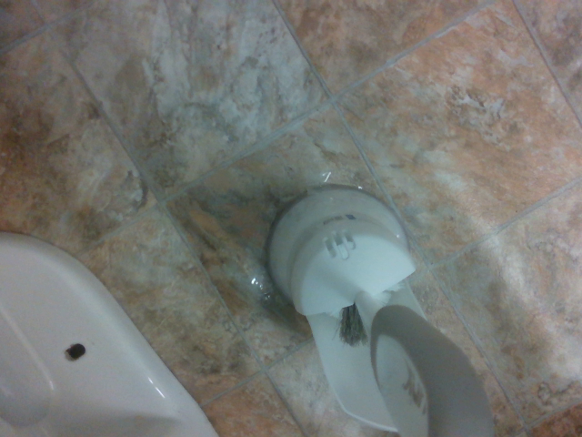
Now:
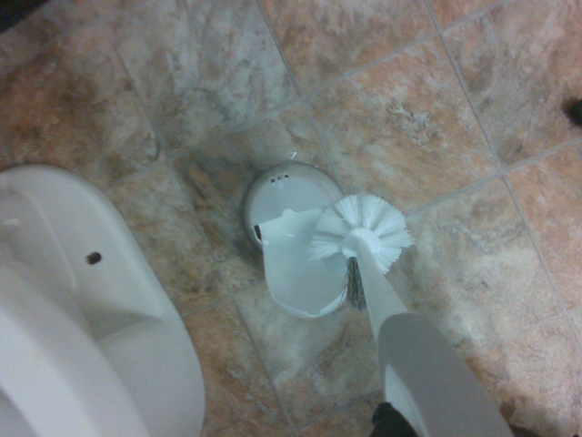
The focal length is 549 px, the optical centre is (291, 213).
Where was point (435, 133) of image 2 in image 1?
[513, 124]
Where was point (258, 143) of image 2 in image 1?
[279, 167]
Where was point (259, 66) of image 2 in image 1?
[270, 63]
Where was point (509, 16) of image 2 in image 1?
out of view
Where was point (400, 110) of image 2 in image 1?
[465, 100]
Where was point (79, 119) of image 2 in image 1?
[30, 164]
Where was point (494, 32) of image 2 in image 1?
out of view
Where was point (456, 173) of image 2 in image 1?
[545, 175]
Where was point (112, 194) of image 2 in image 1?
[89, 259]
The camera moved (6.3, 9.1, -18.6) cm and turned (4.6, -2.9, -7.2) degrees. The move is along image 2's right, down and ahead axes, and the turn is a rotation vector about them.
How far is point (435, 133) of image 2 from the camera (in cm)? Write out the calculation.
Same point in image 1: (513, 124)
Lens distortion: small
Corrected for the turn = (513, 124) rotated by (-4.6, 2.9, 7.2) degrees = (551, 198)
Shift in x = 551 − 435 = 116 px
Pixels from centre = 551 − 291 = 260 px
Depth = (focal length × move right − pixels from centre × move ahead) / shift = (549 × 6.3 − 260 × (-18.6)) / 116 = (3458.7 − (-4836)) / 116 = 8294.7 / 116 = 71.5 cm
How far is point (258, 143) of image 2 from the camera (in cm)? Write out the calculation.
Same point in image 1: (279, 167)
Lens distortion: small
Corrected for the turn = (279, 167) rotated by (-4.6, 2.9, 7.2) degrees = (310, 212)
Shift in y = 212 − 143 = 69 px
Pixels from centre = 212 − 213 = -1 px
Depth = (focal length × move down − pixels from centre × move ahead) / shift = (549 × 9.1 − (-1) × (-18.6)) / 69 = (4995.9 − 18.6) / 69 = 4977.3 / 69 = 72.1 cm
